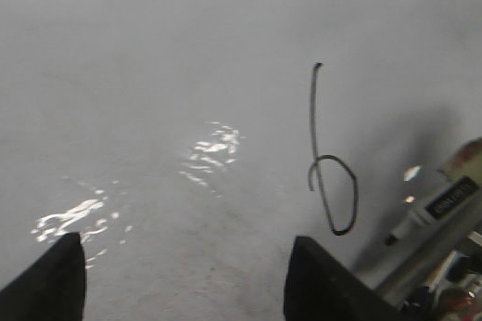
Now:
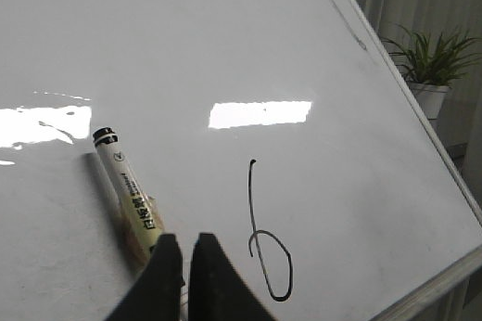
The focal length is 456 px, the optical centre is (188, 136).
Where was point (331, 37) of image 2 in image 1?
out of view
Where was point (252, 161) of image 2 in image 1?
[317, 66]
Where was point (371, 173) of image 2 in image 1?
[459, 49]
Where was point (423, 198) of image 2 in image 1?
out of view
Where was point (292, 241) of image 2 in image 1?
[359, 161]
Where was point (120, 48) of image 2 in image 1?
out of view
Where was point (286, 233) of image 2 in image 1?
[353, 152]
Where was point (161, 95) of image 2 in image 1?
out of view
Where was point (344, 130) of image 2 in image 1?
out of view
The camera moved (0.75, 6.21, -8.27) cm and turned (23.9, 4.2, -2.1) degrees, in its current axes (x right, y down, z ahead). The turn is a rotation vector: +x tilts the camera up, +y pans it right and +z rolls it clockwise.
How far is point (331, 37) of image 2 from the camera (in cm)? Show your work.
In image 1: out of view, so can't triangulate
Estimated depth: about 59.7 cm
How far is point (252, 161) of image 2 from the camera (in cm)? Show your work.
In image 1: (317, 66)
Lens distortion: small
Without the rotation = (317, 66) rotated by (-23.9, -4.2, 2.1) degrees = (283, 264)
Parallax in y = 264 - 161 = 103 px
Pixels from centre = 264 - 136 = 128 px
Depth = (focal length * move down - pixels from centre * move ahead) / parallax = (456 * 6.21 - 128 * (-8.27)) / 103 = (2831.76 - (-1058.56)) / 103 = 3890.32 / 103 = 37.8 cm
